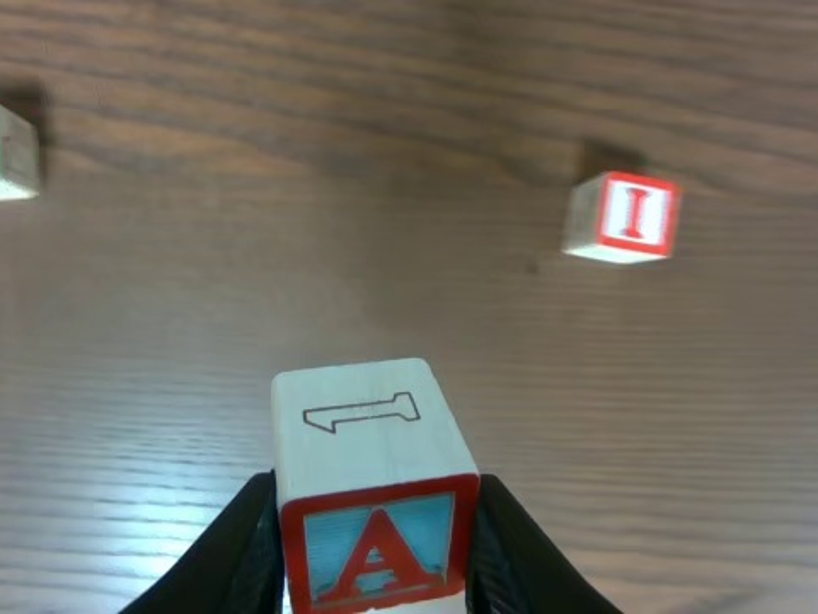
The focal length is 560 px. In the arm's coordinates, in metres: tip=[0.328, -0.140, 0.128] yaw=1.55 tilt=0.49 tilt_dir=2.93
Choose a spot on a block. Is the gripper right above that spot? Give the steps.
Block: pixel (375, 468)
Spot straight below the gripper: (365, 503)
Gap right in the image ≈ 0.001 m
Gap up in the image ≈ 0.010 m
Image right, in the arm's axes = (cos(yaw), sin(yaw)) = (cos(1.55), sin(1.55)) = (0.021, 1.000)
Image up, in the arm's axes = (-sin(yaw), cos(yaw)) = (-1.000, 0.021)
Move = gap right × image right + gap up × image up = 0.001 × (0.021, 1.000) + 0.010 × (-1.000, 0.021) = (-0.010, 0.001) m
New position = tip + move = (0.328, -0.140) + (-0.010, 0.001) = (0.318, -0.139) m
Distance to move = √((-0.010)² + 0.001²) = 0.010 m
Lined up (within 0.02 m)? 0.010 < 0.02, so yes
